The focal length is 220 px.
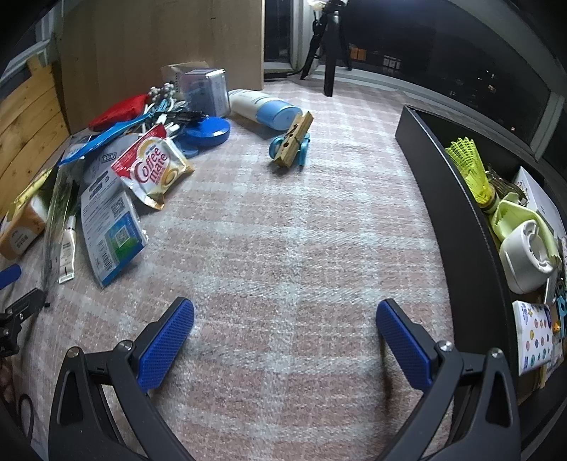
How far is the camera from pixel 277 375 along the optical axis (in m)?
0.097

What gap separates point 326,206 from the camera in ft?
0.525

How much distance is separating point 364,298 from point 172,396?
126mm

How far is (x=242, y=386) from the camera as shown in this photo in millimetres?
93

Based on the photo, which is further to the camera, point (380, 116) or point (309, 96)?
point (309, 96)

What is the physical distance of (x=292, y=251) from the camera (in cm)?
13.9

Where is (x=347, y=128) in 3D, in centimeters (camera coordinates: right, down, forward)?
(7.5, -12.8, 23.1)

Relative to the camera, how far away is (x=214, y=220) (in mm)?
153

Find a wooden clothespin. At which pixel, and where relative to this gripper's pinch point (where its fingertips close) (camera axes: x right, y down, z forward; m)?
[294, 142], offset (0.007, -0.114, 0.040)

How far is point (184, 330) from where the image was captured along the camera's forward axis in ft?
0.318

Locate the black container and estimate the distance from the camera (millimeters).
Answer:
[457,213], 111 millimeters

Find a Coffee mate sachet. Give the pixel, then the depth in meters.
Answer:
(154, 170), 0.150 meters

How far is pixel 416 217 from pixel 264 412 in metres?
0.173

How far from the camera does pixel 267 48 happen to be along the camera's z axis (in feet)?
1.163

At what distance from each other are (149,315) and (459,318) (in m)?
0.193

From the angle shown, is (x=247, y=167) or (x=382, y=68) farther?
(x=382, y=68)

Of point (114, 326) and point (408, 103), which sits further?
point (408, 103)

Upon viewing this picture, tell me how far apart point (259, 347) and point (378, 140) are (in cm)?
23.8

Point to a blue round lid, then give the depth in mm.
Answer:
(207, 131), 198 mm

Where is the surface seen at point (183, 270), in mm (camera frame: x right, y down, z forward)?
(-66, 22, 131)

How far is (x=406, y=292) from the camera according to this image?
122 mm

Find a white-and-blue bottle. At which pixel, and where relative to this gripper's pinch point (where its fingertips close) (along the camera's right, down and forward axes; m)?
(266,108), offset (-0.020, -0.172, 0.075)

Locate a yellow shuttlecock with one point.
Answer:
(475,170)
